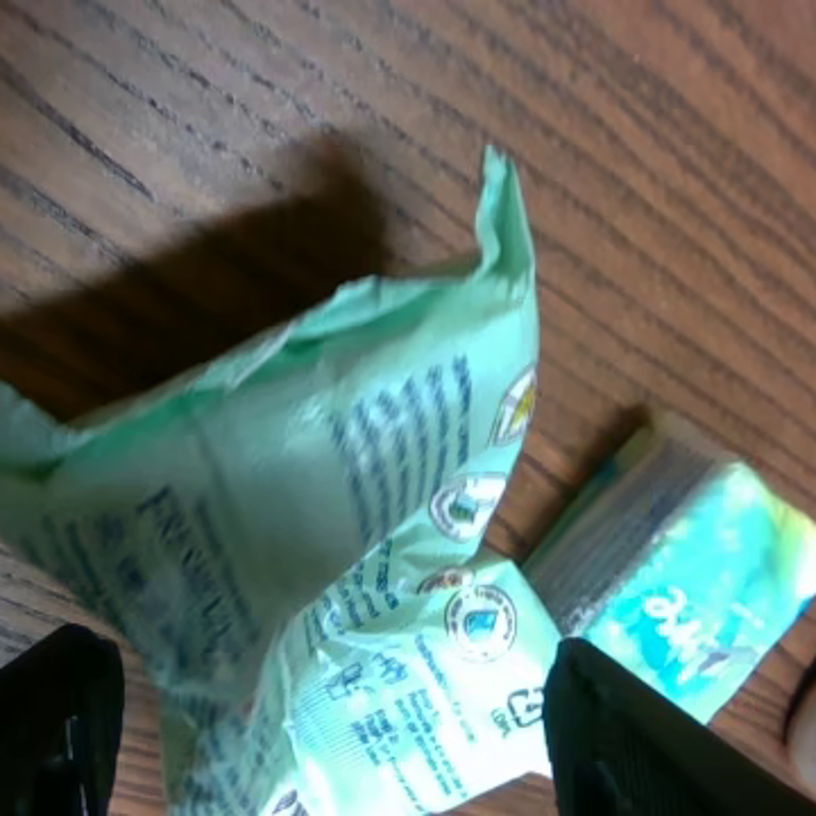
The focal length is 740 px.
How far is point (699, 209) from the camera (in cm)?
14.2
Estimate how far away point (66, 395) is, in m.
0.106
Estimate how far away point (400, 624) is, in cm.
11.5
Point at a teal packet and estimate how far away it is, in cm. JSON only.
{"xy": [678, 567], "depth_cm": 13.7}
